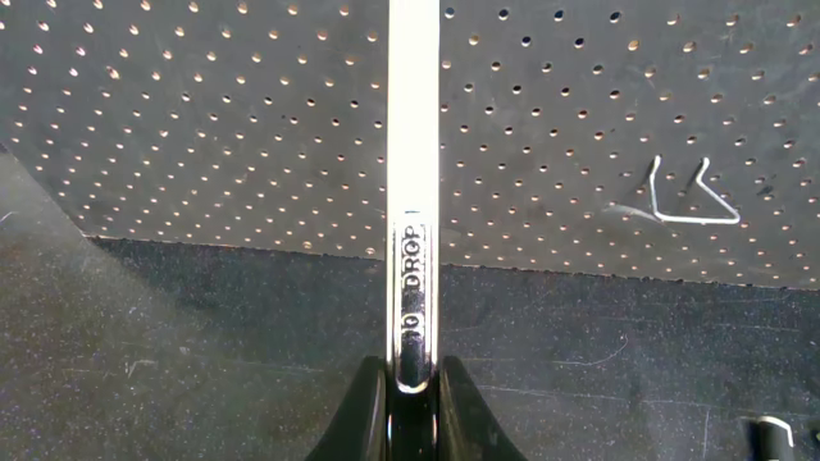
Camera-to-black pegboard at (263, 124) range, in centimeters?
Roughly 26.1 centimeters.

